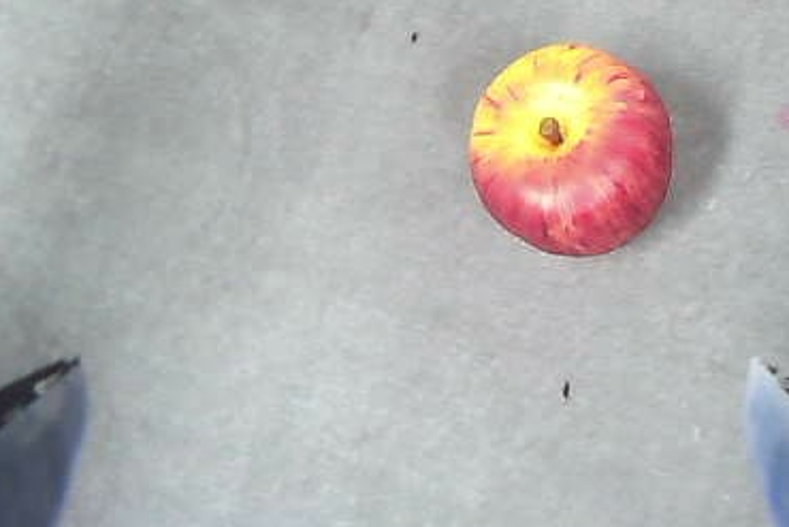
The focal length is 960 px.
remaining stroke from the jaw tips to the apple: 0.189 metres
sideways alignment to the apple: right by 0.045 metres
